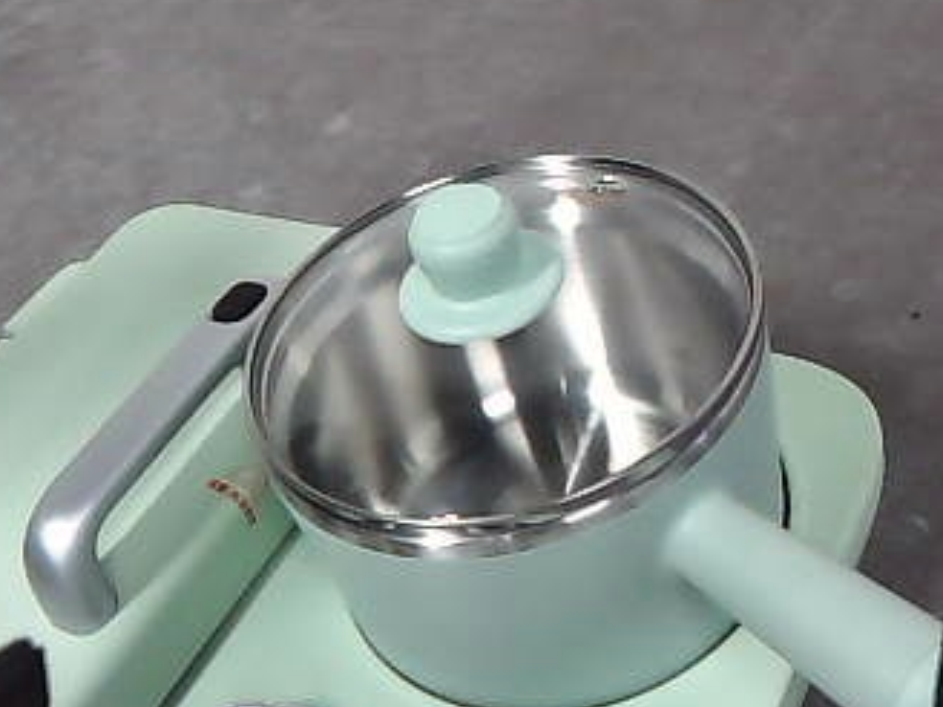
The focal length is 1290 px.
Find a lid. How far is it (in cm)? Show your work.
Position in the image: (530, 334)
Edges: (269, 453), (751, 250)
Size in the image = √((751 − 269)² + (453 − 250)²) = 523 px
Physical size ≈ 15.4 cm
Distance from the camera = focal length × physical size / size in the image = 1290 × 15.4 / 523 = 38.0 cm
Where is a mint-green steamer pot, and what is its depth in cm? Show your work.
Position in the image: (510, 392)
Edges: (360, 627), (774, 420)
Size in the image = √((774 − 360)² + (627 − 420)²) = 463 px
Physical size ≈ 14.0 cm
Distance from the camera = focal length × physical size / size in the image = 1290 × 14.0 / 463 = 39.0 cm
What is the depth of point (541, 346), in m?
0.367
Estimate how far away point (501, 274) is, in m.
0.365
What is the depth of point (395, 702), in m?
0.406
